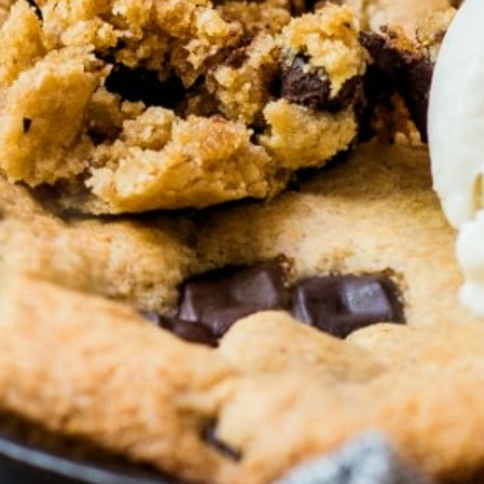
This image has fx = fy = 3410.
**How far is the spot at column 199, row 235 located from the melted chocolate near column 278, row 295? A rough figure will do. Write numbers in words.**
Two centimetres

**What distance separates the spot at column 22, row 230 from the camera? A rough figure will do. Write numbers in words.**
Forty-four centimetres

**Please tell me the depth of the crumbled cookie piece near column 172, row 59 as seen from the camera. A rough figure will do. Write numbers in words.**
Forty-six centimetres

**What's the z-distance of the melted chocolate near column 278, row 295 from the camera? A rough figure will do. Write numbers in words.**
Forty-three centimetres

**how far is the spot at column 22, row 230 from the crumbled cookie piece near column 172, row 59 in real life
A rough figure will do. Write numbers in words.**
Four centimetres

